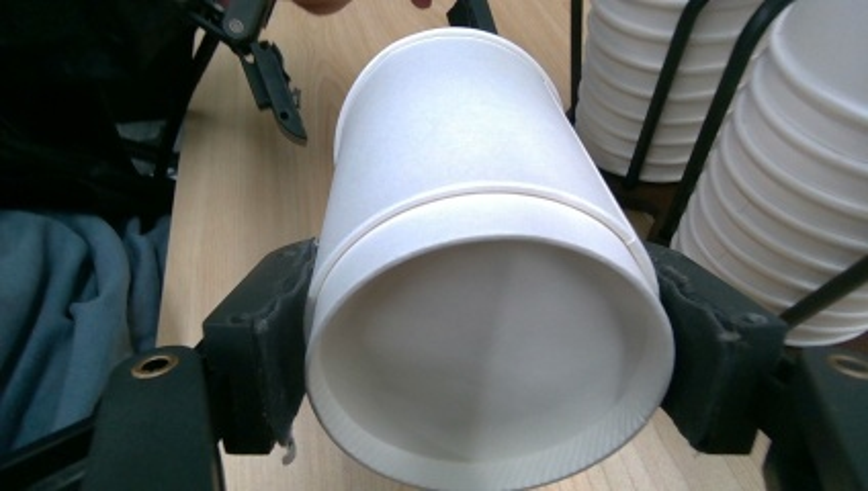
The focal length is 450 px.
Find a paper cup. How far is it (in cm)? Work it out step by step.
Pixel: (490, 363)
Edge pixels: (318, 258), (647, 258)
Size in pixels = 647 − 318 = 329 px
Actual size ≈ 5.5 cm
Depth = focal length × actual size ÷ size in pixels = 450 × 5.5 ÷ 329 = 7.5 cm
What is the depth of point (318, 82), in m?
0.38
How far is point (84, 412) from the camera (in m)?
0.20
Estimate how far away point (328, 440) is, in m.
0.21
